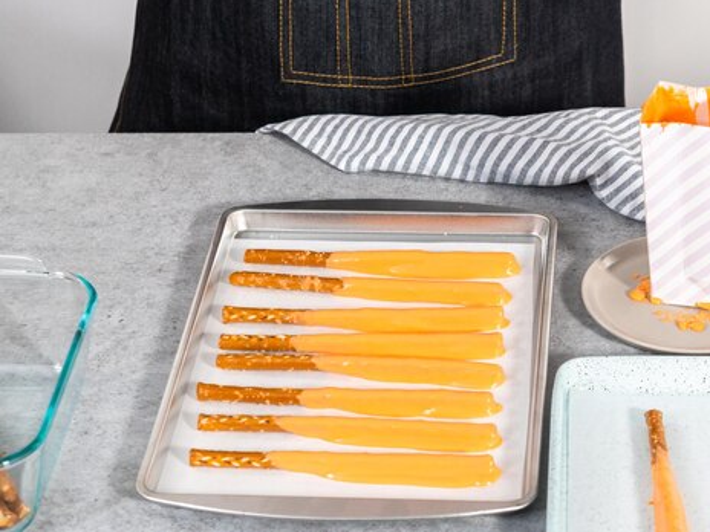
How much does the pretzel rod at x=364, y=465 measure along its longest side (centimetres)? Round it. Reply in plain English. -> The longest side of the pretzel rod at x=364, y=465 is approximately 20 cm.
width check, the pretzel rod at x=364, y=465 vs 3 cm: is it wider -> no
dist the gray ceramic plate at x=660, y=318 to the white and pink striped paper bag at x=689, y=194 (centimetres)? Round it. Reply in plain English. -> Taking depth into account, the gray ceramic plate at x=660, y=318 and the white and pink striped paper bag at x=689, y=194 are 10 cm apart.
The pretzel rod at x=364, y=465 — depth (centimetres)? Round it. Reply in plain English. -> Measured from the camera, the pretzel rod at x=364, y=465 is 128 cm away.
